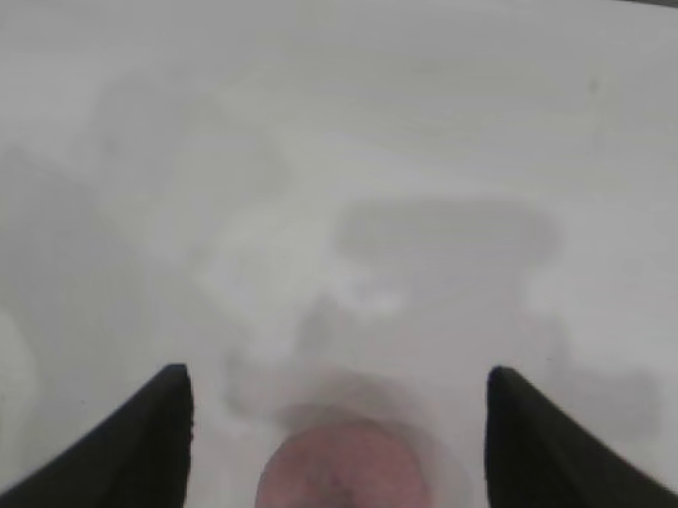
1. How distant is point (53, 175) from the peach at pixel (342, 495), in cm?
That's roughly 18.8cm.
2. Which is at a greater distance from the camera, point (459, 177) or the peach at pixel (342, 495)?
Point (459, 177) is further.
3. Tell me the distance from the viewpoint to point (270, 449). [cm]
I'd estimate 26.7cm.
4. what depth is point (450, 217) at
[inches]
It's about 10.4in away.
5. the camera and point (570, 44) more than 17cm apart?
yes
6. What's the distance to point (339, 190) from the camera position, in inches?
Approximately 10.8in.
